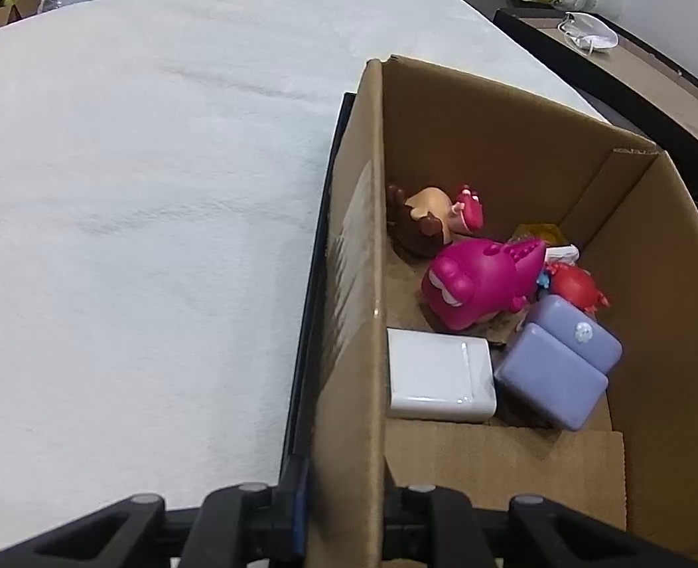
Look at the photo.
camera range to the cardboard box at <677, 330>: 18.0 centimeters
camera range to the point at <216, 460>: 17.6 centimeters
camera range to the point at <653, 72>: 66.6 centimeters
camera range to the point at <574, 107>: 41.1 centimeters
camera range to the point at <681, 263>: 18.3 centimeters
camera range to the point at <569, 237>: 25.4 centimeters
measured depth of the point at <244, 343>: 20.9 centimeters
camera-to-point at <192, 34> distance: 36.2 centimeters
